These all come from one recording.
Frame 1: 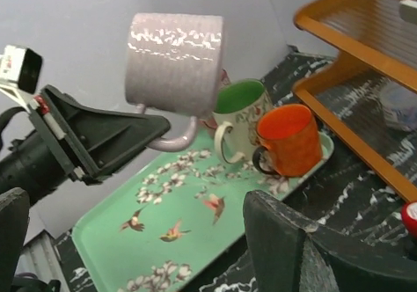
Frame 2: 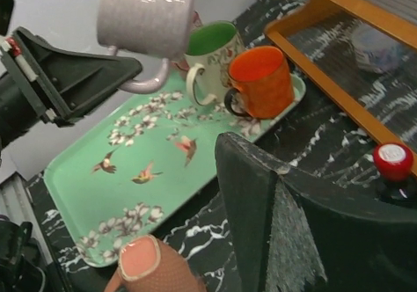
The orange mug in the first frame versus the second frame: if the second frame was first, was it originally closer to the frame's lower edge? No
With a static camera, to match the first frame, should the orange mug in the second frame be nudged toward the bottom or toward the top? Toward the bottom
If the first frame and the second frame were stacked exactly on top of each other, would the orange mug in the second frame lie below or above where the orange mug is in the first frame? Above
